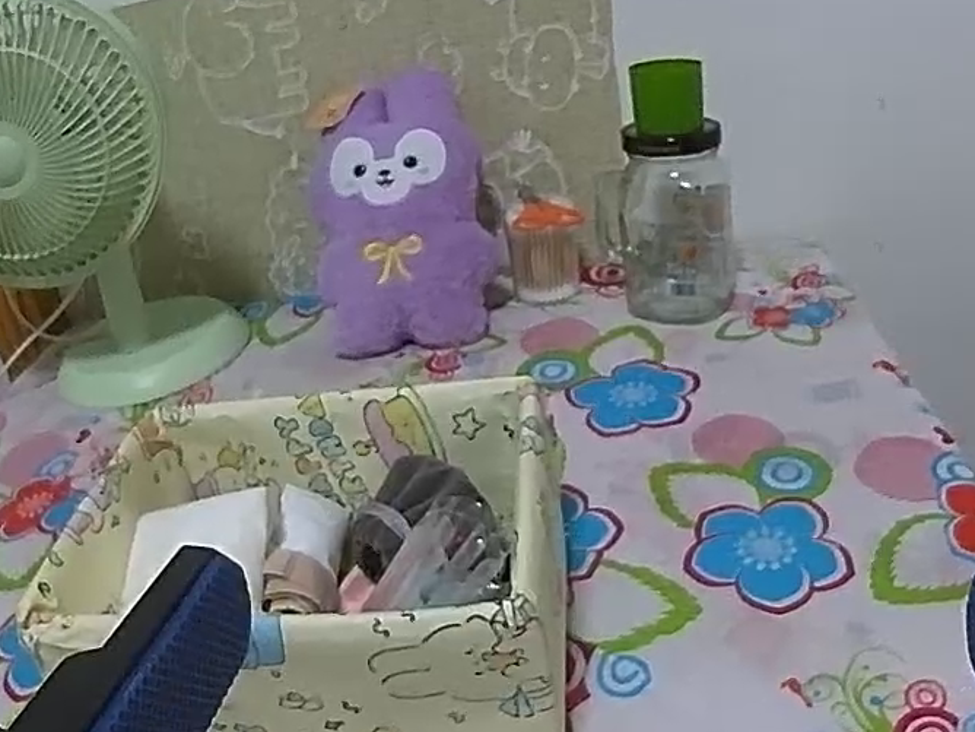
[request] Estimate the purple plush toy near (406,256)'s real width, not how big it looks in the image. In centimetres, please.
[reply] About 12.3 cm
[request] Tell me how far into the scene the purple plush toy near (406,256) sits, measured from the camera. In centimetres, please.
[reply] About 63.8 cm
